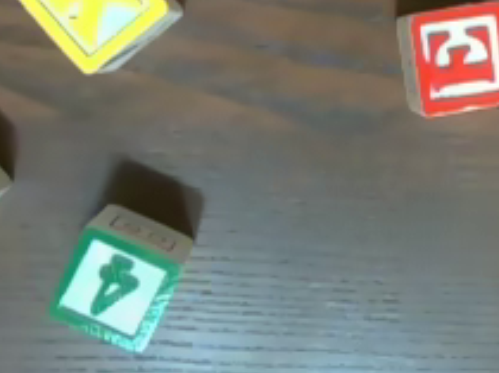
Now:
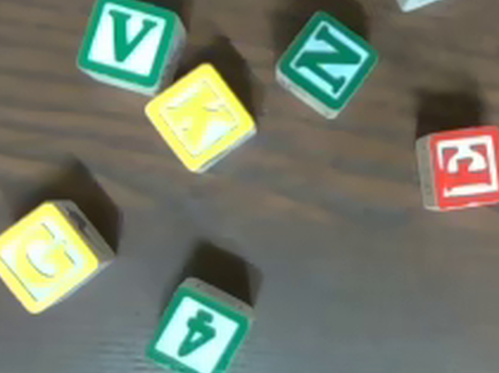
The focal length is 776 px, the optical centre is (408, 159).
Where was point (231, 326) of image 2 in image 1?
[157, 274]
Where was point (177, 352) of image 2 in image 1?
[89, 308]
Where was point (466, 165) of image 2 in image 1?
[461, 55]
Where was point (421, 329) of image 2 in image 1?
[408, 258]
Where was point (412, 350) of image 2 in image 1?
[397, 284]
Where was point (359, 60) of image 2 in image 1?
out of view
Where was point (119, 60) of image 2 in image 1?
out of view
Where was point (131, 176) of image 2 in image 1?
[22, 78]
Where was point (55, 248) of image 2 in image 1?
out of view
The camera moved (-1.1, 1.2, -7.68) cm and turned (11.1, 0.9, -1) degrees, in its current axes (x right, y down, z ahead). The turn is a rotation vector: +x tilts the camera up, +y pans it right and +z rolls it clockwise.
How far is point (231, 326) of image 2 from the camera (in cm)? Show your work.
Match in image 1: (157, 274)
Lens distortion: small
Without the rotation = (157, 274) rotated by (-11.1, -0.9, 1) degrees = (127, 430)
Parallax in x = 127 - 231 = -104 px
Pixels from centre = 127 - 408 = -281 px
Depth = (focal length * move right - pixels from centre * move ahead) / parallax = (776 * (-1.1) - (-281) * (-7.68)) / (-104) = (-853.6 - 2158.08) / (-104) = -3011.68 / (-104) = 29.0 cm
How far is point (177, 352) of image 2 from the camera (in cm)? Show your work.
Match in image 1: (89, 308)
Lens distortion: small
Without the rotation = (89, 308) rotated by (-11.1, -0.9, 1) degrees = (51, 467)
Parallax in x = 51 - 177 = -126 px
Pixels from centre = 51 - 408 = -357 px
Depth = (focal length * move right - pixels from centre * move ahead) / parallax = (776 * (-1.1) - (-357) * (-7.68)) / (-126) = (-853.6 - 2741.76) / (-126) = -3595.36 / (-126) = 28.5 cm
